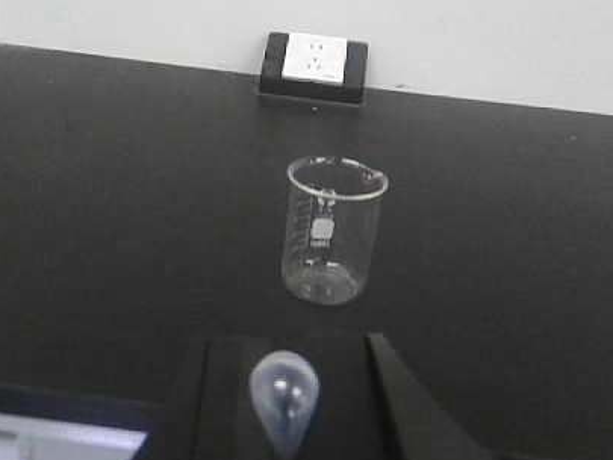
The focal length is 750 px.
Along the viewing direction, how far away is pixel (55, 115) (cm)?
Answer:
Approx. 87 cm.
Along the viewing direction, how far away is pixel (11, 186) (cm)?
Answer:
Approx. 70 cm.
Along the viewing direction, how far away is pixel (268, 401) (cm)?
Answer:
Approx. 10 cm.
Along the viewing direction, how far away is pixel (28, 136) (cm)?
Answer:
Approx. 81 cm.
Along the viewing direction, how far away is pixel (67, 53) (cm)?
Answer:
Approx. 110 cm.
Along the viewing direction, how far away is pixel (5, 158) (cm)?
Answer:
Approx. 75 cm.
